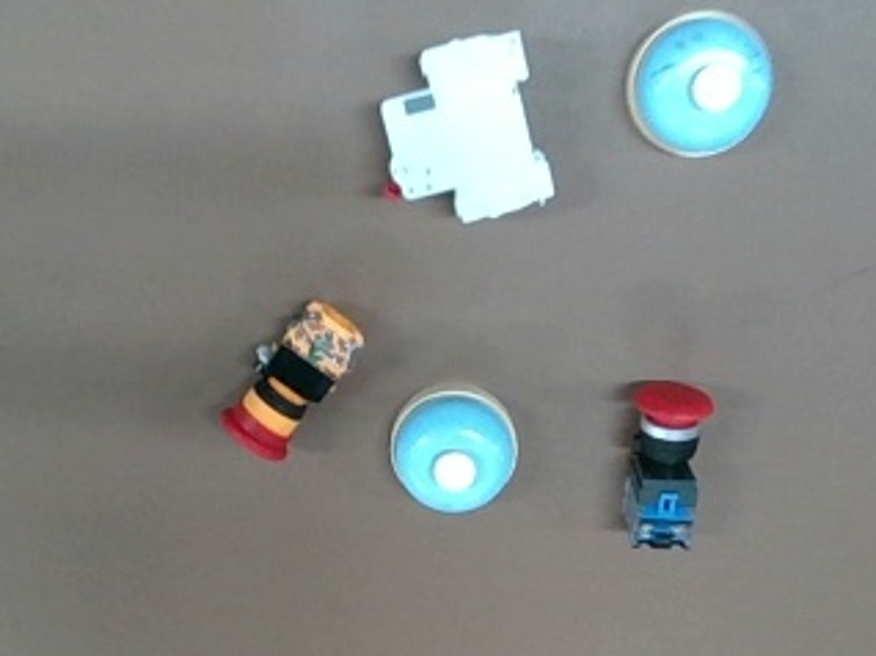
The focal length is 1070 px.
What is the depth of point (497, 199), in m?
0.478
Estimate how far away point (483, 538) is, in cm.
56.7
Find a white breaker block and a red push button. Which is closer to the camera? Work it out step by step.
White breaker block: at (466, 128), depth ~ 46.8 cm
Red push button: at (665, 461), depth ~ 51.8 cm
Depths: 46.8 < 51.8
Closer to the camera: white breaker block
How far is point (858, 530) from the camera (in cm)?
56.3
